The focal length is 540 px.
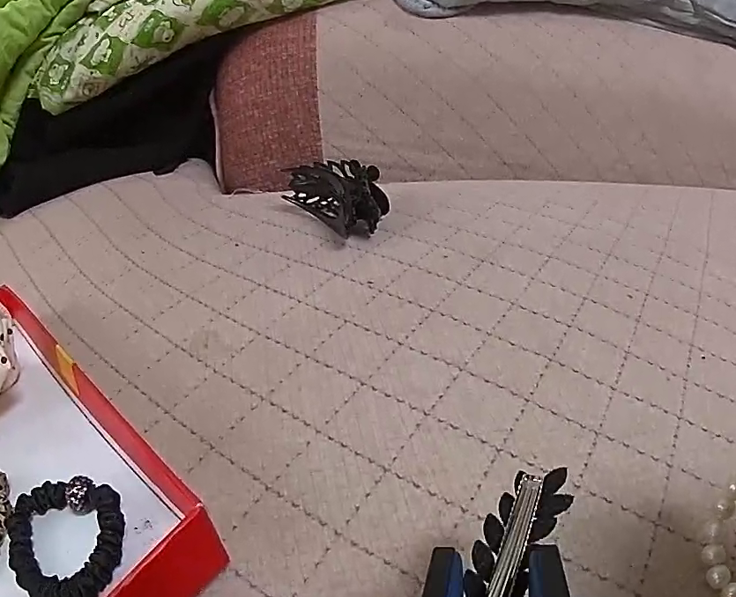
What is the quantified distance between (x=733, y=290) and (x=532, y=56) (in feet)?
1.014

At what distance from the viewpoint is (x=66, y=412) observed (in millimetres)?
230

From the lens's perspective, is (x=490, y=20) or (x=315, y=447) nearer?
(x=315, y=447)

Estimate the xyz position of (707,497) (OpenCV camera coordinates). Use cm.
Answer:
(13.7, 7.7, 17.8)

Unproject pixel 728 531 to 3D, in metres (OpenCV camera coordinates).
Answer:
(0.139, 0.087, 0.162)

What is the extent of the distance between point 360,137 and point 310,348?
0.957 ft

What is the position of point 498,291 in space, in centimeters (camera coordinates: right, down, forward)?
(7.5, -0.5, 31.0)

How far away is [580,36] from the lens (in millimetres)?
500

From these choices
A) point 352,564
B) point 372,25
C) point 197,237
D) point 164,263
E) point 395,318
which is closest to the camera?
point 352,564

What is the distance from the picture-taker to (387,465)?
204 mm

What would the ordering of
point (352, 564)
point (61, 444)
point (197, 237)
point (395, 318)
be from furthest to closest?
point (197, 237) → point (395, 318) → point (61, 444) → point (352, 564)

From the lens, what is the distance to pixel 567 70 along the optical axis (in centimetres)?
49.8

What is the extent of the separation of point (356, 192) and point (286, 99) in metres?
0.179

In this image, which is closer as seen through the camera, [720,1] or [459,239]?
[459,239]

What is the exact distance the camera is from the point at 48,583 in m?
0.147

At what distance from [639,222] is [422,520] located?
341mm

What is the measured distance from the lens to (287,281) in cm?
33.1

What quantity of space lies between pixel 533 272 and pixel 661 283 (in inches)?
3.54

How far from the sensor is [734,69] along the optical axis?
526 mm

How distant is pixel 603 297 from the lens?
307 mm

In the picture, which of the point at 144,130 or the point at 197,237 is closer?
the point at 197,237

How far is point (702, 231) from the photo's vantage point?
407 mm

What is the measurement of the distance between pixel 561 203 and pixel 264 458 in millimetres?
341
